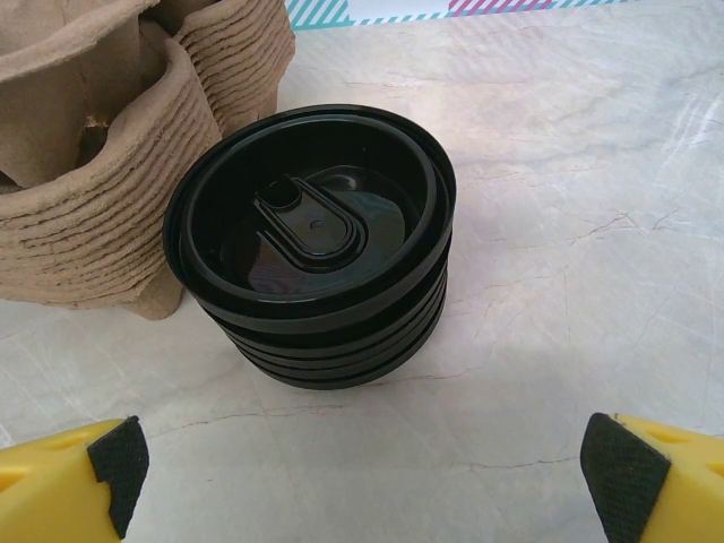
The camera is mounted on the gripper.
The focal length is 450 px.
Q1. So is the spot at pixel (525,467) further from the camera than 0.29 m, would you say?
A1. no

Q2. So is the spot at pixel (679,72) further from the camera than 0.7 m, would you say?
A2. no

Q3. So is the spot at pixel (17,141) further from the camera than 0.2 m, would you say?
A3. no

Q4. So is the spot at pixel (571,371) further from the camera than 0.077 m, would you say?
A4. yes

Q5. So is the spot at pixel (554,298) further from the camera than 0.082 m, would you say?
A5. yes

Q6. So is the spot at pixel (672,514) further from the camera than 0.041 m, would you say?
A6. yes

